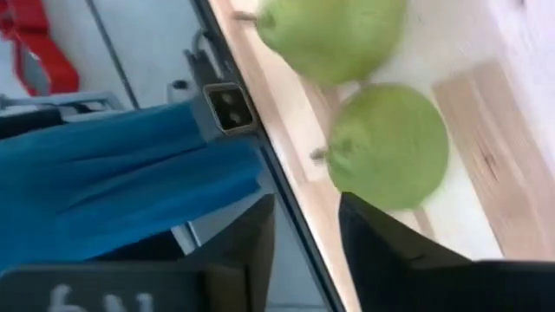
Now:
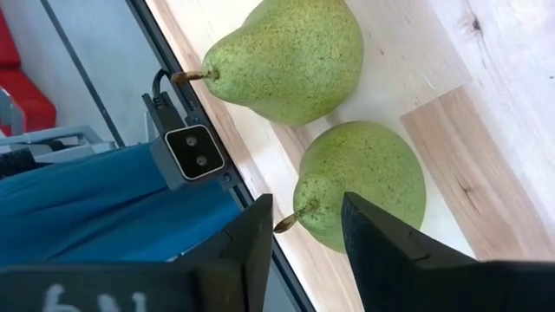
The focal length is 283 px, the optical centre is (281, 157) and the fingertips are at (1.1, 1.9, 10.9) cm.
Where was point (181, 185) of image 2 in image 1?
[216, 138]
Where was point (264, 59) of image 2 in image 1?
[315, 7]
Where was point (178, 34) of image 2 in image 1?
out of view
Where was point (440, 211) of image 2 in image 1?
[460, 175]
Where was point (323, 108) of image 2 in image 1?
[357, 68]
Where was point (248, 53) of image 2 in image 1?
[300, 3]
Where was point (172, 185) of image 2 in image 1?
[206, 137]
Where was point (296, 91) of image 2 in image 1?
[337, 46]
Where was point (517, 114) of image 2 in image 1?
[548, 86]
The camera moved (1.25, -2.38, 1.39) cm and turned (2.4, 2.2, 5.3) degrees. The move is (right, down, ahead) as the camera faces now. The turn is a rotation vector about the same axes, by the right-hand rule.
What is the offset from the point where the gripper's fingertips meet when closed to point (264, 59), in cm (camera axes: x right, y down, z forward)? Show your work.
Same point in image 1: (315, 7)
Lens distortion: small
With the camera's turn undone = (315, 7) rotated by (-2.4, -2.2, -5.3) degrees = (290, 20)
Disparity in y = 20 - 59 = -39 px
Pixels from centre = 20 - 157 = -137 px
Depth = (focal length · move down - pixels from centre · move ahead) / disparity = (283 · (-2.38) - (-137) · 1.39) / (-39) = (-673.54 - (-190.43)) / (-39) = -483.11 / (-39) = 12.4 cm
Right of the camera = (x - centre x) · depth / focal length = (264 - 281) · 12.4 / 283 = -0.7 cm
Down from the camera = (y - centre y) · depth / focal length = (59 - 157) · 12.4 / 283 = -4.3 cm
From the fingertips = (right, down, depth) - fingertips = (-0.7, -4.3, 12.4) - (1.1, 1.9, 10.9) = (-1.8, -6.2, 1.5) cm
Between the fingers? no
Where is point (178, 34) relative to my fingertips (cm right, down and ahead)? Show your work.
Same point in image 1: out of view, so can't triangulate
Depth ≈ 25.3 cm
Right of the camera = (x - centre x) · depth / focal length = (178 - 281) · 25.3 / 283 = -9.2 cm
Down from the camera = (y - centre y) · depth / focal length = (34 - 157) · 25.3 / 283 = -11.0 cm
From the fingertips = (right, down, depth) - fingertips = (-9.2, -11.0, 25.3) - (1.1, 1.9, 10.9) = (-10.3, -12.9, 14.4) cm
Between the fingers? no
